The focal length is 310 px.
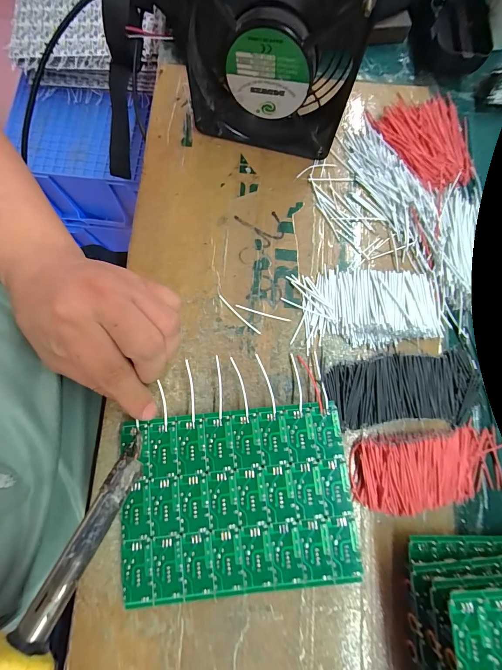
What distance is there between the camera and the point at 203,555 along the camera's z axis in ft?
0.661

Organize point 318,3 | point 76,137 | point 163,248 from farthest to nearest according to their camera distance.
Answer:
1. point 76,137
2. point 163,248
3. point 318,3

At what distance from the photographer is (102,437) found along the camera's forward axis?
227 mm

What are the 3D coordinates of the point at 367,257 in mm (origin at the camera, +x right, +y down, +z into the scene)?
(99, -66, 259)

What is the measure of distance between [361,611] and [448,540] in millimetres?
77

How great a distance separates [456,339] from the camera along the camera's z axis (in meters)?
0.250

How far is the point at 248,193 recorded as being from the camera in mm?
269

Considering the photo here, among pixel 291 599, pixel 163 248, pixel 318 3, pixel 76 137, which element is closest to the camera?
pixel 318 3

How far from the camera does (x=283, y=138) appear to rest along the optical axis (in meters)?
0.274

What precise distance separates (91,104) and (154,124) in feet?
1.728

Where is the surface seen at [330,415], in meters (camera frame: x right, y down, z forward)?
(0.058, 0.058, 0.223)

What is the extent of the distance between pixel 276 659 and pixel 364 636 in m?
0.061

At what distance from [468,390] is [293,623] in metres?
0.210

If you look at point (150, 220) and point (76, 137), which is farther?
point (76, 137)

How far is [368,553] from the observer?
0.709ft

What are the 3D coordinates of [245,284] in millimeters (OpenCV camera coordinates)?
(-5, -42, 254)

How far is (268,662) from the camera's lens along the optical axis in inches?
7.95

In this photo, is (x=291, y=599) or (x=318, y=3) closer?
(x=318, y=3)

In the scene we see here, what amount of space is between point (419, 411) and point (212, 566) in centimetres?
17.9

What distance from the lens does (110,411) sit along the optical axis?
232 millimetres

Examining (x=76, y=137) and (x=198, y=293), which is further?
(x=76, y=137)

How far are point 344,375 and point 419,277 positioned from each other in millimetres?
101

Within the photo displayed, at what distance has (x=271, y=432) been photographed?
0.722 feet
